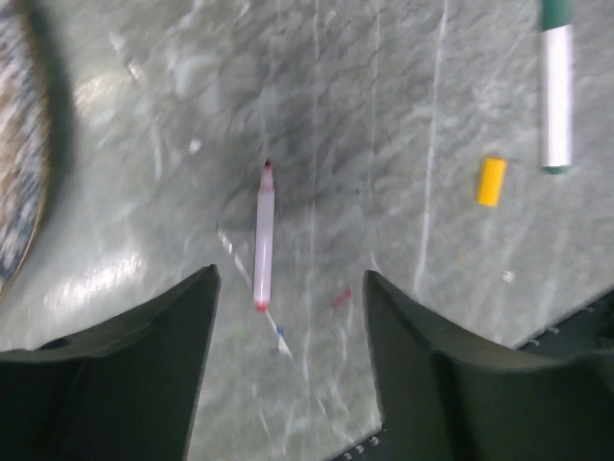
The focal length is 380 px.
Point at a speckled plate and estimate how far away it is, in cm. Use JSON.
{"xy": [24, 127], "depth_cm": 15.1}
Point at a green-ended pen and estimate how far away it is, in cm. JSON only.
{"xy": [557, 38], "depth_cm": 22.3}
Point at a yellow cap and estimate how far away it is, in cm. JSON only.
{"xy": [493, 168], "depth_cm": 24.0}
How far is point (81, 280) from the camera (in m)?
0.195
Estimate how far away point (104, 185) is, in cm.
18.4
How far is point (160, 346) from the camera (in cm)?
9.4
